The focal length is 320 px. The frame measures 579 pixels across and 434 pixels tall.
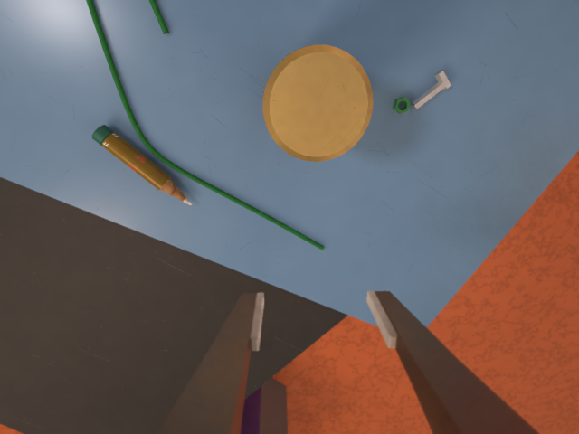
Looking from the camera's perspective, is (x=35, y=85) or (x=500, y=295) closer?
(x=35, y=85)

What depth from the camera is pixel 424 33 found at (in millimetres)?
279

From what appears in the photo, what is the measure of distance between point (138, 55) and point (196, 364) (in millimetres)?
375

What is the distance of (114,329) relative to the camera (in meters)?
0.401

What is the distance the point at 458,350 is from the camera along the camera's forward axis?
5.607ft

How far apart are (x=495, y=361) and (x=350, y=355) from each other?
81.6 centimetres

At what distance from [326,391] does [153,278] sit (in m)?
1.736

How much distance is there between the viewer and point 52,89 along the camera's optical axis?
28.7 cm

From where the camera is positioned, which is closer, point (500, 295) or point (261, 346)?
point (261, 346)

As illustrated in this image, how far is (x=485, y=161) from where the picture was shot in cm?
32.8

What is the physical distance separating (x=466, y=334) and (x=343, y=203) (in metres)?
1.709

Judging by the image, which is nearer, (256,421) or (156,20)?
(156,20)

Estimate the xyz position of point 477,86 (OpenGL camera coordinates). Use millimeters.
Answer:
(177, 123, -299)

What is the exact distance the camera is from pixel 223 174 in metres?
0.324

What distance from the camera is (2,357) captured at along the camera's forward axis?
413 millimetres

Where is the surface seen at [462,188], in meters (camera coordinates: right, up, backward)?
(0.186, 0.031, -0.340)

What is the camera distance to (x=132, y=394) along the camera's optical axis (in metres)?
0.449
